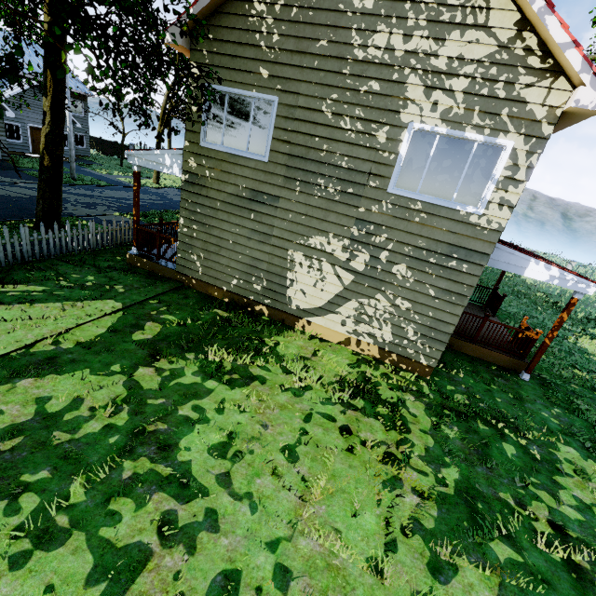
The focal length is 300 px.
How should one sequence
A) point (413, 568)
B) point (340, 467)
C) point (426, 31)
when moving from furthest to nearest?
point (426, 31), point (340, 467), point (413, 568)

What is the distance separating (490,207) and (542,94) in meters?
2.00

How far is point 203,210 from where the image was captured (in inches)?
332

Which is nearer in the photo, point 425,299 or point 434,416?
point 434,416

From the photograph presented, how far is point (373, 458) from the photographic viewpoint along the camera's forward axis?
199 inches

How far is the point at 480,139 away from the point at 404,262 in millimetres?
2773

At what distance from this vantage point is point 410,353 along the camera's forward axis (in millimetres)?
7652

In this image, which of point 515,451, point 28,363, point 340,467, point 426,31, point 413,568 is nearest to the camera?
point 413,568

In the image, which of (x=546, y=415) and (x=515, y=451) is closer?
(x=515, y=451)

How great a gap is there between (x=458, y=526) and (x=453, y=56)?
26.2 ft

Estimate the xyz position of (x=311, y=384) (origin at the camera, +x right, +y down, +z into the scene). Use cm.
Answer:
(29, 187, 647)

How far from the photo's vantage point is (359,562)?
11.7ft

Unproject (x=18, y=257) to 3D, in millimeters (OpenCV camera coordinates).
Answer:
(-7945, -1150, 8461)

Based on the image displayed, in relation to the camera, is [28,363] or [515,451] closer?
[28,363]

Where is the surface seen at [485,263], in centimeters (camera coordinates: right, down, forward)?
(407, -76, 646)

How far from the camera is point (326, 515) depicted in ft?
13.3

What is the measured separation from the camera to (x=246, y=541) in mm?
3559

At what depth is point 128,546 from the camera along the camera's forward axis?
327 cm

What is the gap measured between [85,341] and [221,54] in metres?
7.14

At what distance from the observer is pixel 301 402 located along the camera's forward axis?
19.3 ft

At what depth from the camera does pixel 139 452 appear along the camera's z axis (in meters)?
4.25

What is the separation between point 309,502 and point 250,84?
8.44 metres

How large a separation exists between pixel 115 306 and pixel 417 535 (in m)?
7.66
